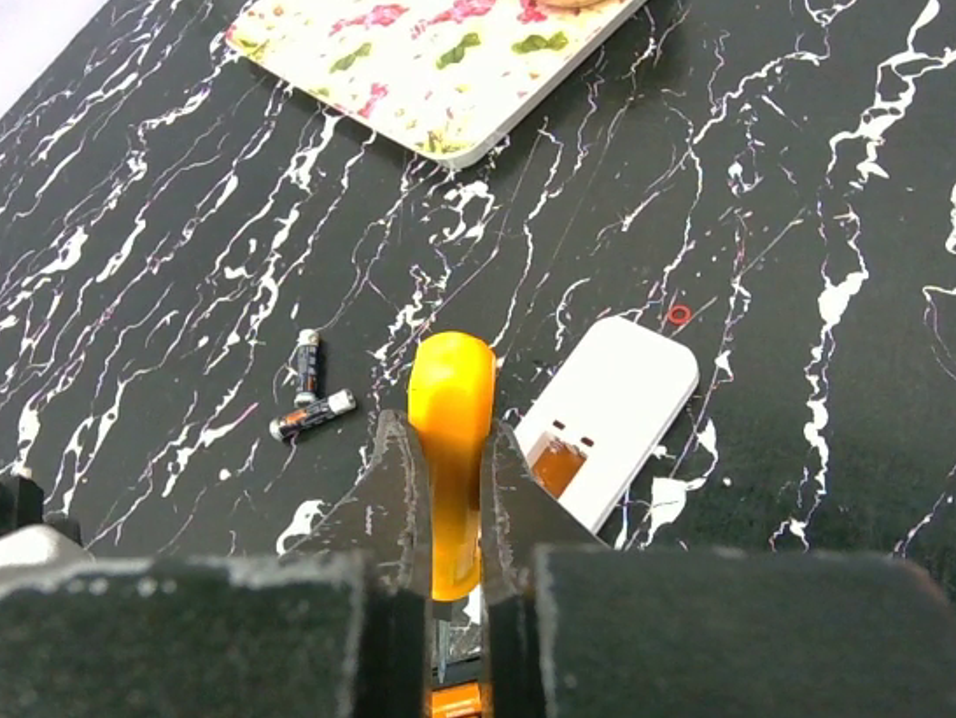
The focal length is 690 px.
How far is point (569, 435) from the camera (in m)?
0.264
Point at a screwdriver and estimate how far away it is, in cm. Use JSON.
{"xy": [454, 365], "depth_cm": 12.0}
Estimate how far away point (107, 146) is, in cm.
53.9
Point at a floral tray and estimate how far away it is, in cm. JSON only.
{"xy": [426, 49], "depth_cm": 45.1}
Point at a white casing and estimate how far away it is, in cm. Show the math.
Location: (625, 382)
Endpoints: (552, 380), (652, 449)
Size in the image = √((652 - 552)² + (449 - 380)²) = 121 px
Physical size ≈ 4.8 cm
Depth = focal length × physical size / size in the image = 690 × 4.8 / 121 = 27.4 cm
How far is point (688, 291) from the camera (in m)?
0.301
